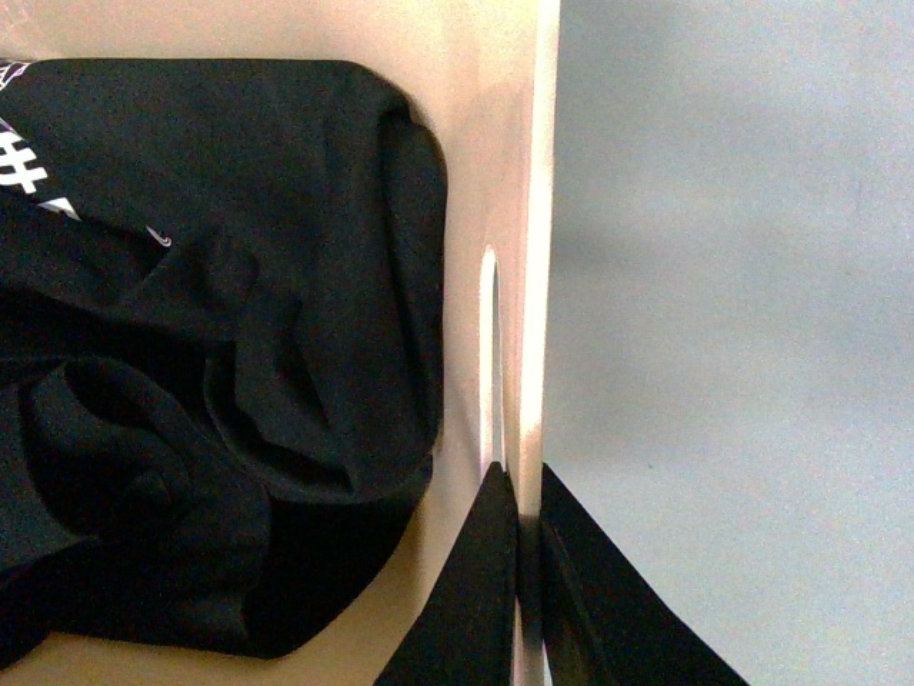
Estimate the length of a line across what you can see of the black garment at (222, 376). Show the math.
True size ~ 22.2 cm
Edge pixels: (222, 60), (222, 649)
Apparent size = 649 - 60 = 589 px
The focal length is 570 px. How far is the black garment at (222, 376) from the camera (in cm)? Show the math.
Distance = focal length * true size / apparent size = 570 * 22.2 / 589 = 21.5 cm
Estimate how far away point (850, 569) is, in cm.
36.0
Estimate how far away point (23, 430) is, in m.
0.202
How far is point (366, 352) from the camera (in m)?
0.187
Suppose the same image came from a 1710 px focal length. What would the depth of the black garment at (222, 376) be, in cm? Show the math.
Distance = focal length * true size / apparent size = 1710 * 22.2 / 589 = 64.5 cm
